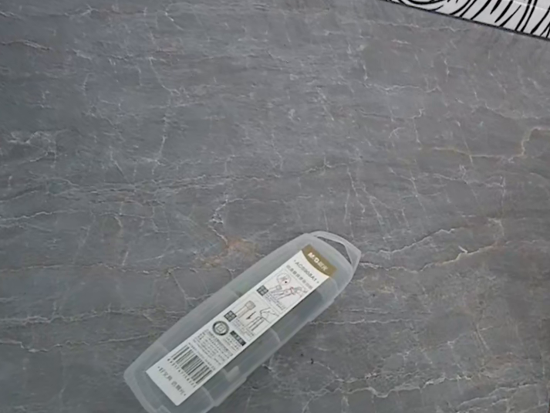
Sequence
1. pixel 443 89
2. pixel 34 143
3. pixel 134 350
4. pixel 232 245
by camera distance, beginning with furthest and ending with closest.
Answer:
pixel 443 89, pixel 34 143, pixel 232 245, pixel 134 350

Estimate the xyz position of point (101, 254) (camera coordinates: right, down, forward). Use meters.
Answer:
(-0.094, 0.029, 0.348)

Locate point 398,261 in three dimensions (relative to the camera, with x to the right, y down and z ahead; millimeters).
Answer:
(82, 34, 339)

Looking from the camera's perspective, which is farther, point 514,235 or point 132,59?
point 132,59

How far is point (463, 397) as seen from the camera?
0.920 ft

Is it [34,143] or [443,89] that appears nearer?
[34,143]

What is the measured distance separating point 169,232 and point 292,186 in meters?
0.083

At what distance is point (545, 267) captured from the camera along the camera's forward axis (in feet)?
1.092

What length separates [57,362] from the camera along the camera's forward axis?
30.8 centimetres

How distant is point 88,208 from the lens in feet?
1.206

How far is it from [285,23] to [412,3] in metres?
0.156

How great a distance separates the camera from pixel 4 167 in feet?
1.271

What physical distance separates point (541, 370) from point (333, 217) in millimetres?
169

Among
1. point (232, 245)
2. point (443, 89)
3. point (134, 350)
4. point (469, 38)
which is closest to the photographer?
point (134, 350)

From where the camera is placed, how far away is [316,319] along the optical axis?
0.316m

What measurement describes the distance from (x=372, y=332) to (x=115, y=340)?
140 mm

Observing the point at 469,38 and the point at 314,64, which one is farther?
the point at 469,38

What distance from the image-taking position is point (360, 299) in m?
0.324

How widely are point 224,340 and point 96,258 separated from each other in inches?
3.86

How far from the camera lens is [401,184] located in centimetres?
38.0

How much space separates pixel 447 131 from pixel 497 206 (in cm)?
7.8

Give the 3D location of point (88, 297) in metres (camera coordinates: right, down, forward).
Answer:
(-0.097, 0.050, 0.331)

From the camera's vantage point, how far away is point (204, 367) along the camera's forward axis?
0.282 meters
